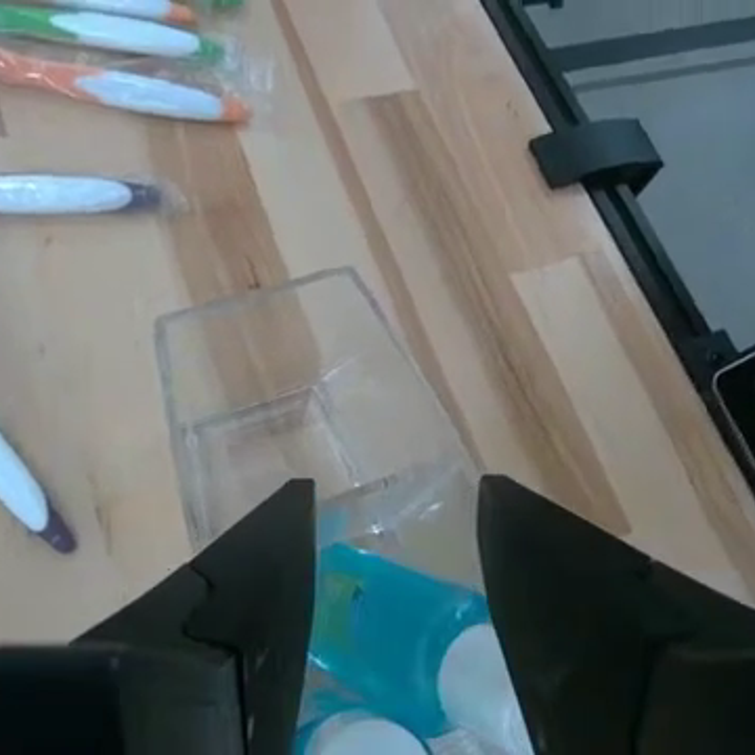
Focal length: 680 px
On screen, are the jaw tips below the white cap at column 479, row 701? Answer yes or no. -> No.
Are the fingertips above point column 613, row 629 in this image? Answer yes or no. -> Yes.
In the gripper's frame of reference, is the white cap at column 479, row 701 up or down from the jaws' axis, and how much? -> Down by 0.055 m.
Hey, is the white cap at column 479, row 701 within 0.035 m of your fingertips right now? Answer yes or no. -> No.
